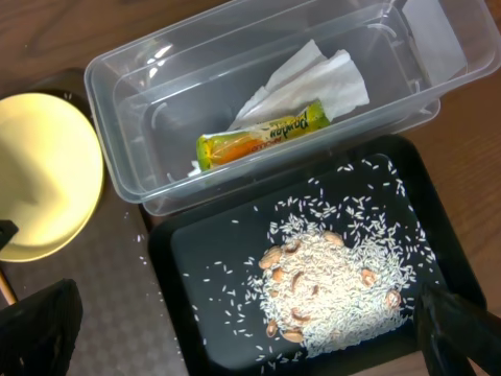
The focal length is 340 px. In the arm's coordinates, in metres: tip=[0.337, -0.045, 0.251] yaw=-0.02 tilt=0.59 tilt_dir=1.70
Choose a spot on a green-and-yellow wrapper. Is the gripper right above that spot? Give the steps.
Green-and-yellow wrapper: at (223, 146)
Going straight down, the gripper lands at: (270, 259)
Error right in the image: about -0.043 m
Error up in the image: about 0.108 m
Image right, in the arm's axes = (cos(yaw), sin(yaw)) = (cos(-0.02), sin(-0.02)) = (1.000, -0.020)
Image up, in the arm's axes = (-sin(yaw), cos(yaw)) = (0.020, 1.000)
Move = error right * image right + error up * image up = -0.043 * (1.000, -0.020) + 0.108 * (0.020, 1.000) = (-0.041, 0.109) m
Goal = tip + move = (0.337, -0.045) + (-0.041, 0.109) = (0.296, 0.064) m
Length of the move = sqrt((-0.041)^2 + 0.109^2) = 0.116 m
Lined up (within 0.02 m)? 0.116 >= 0.02, so no
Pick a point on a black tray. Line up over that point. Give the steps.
Black tray: at (198, 239)
Going straight down, the gripper lands at: (270, 259)
Error right in the image: about -0.074 m
Error up in the image: about 0.020 m
Image right, in the arm's axes = (cos(yaw), sin(yaw)) = (cos(-0.02), sin(-0.02)) = (1.000, -0.020)
Image up, in the arm's axes = (-sin(yaw), cos(yaw)) = (0.020, 1.000)
Move = error right * image right + error up * image up = -0.074 * (1.000, -0.020) + 0.020 * (0.020, 1.000) = (-0.074, 0.021) m
Goal = tip + move = (0.337, -0.045) + (-0.074, 0.021) = (0.263, -0.024) m
Length of the move = sqrt((-0.074)^2 + 0.021^2) = 0.077 m
Lined up before moving (within 0.02 m)? 0.077 >= 0.02, so no
